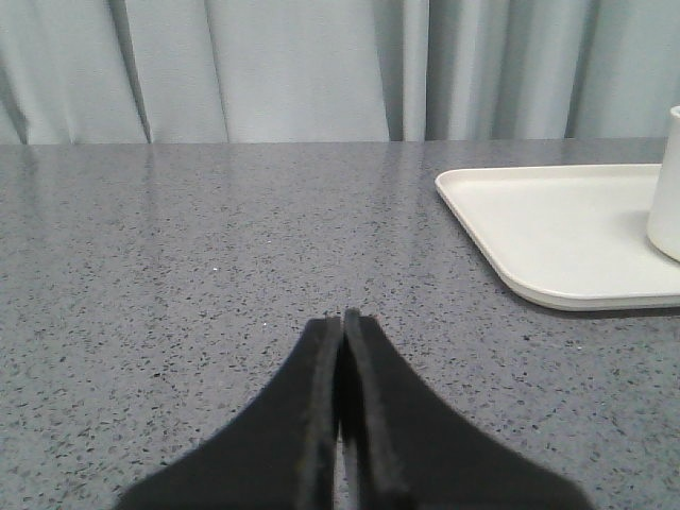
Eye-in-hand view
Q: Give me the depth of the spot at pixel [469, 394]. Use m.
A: 0.22 m
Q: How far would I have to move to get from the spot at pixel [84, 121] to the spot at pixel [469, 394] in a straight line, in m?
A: 0.53 m
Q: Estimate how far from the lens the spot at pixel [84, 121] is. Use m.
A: 0.58 m
